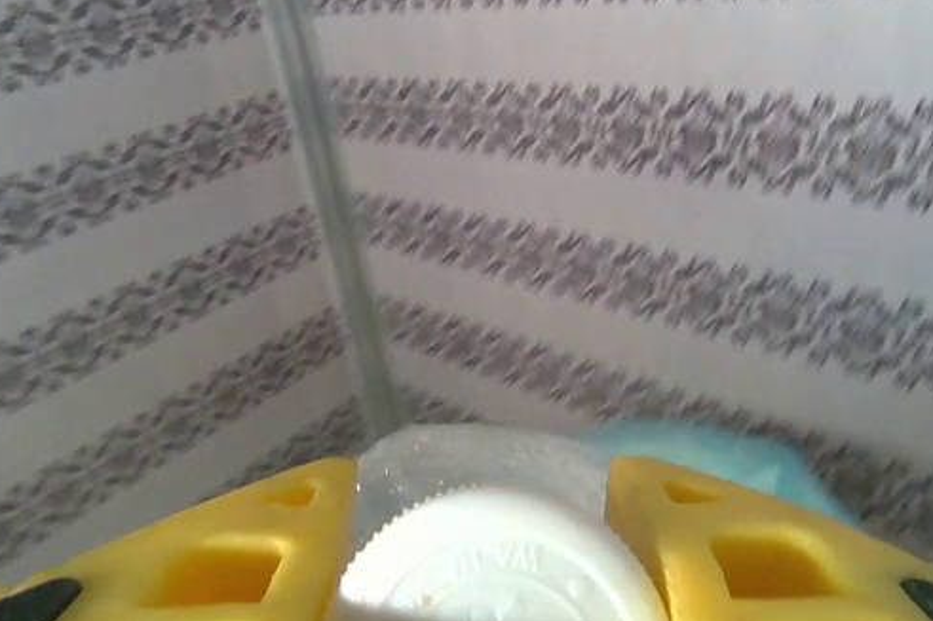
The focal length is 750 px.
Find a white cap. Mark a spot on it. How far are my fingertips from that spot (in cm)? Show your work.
Where the fingertips would meet: at (493, 497), depth ≈ 9.3 cm
White cap: at (495, 576), depth ≈ 6.5 cm
Forward = object depth - fingertip depth = 6.5 - 9.3 = -2.8 cm
Right of the fingertips ≈ 0.0 cm
Down from the fingertips ≈ -0.4 cm
Distance = √(forward² + right² + down²) = √((-2.8)² + 0.0² + (-0.4)²) = 2.8 cm
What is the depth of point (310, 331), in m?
0.90
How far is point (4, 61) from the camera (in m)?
0.62
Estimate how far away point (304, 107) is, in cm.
81.9
